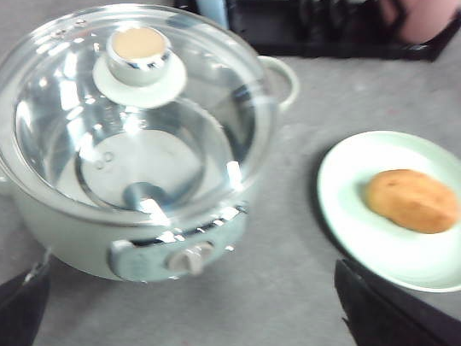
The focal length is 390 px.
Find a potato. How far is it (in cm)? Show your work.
Location: (416, 201)
Edges: (400, 225), (427, 175)
Span in pixels = √((427 - 400)² + (225 - 175)²) = 57 px
True span ≈ 6.2 cm
Distance = focal length × true span / span in pixels = 390 × 6.2 / 57 = 42.4 cm
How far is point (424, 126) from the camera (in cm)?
54.5
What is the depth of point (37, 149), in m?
0.344
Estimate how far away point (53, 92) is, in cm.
36.1
